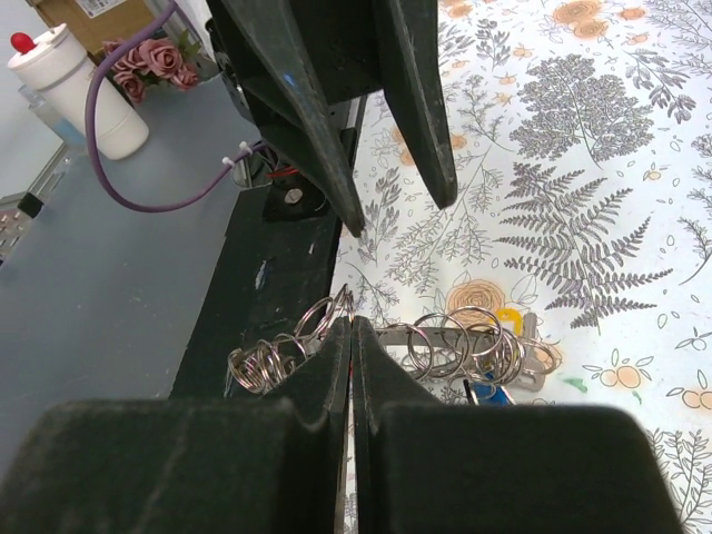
- depth from camera for point x=510, y=396
[A] 49 cm
[B] 25 cm
- B
- depth from camera for point x=345, y=78
[A] 18 cm
[B] 36 cm
- A
- depth from camera for point x=13, y=349
[A] 22 cm
[B] 32 cm
[C] 46 cm
- C
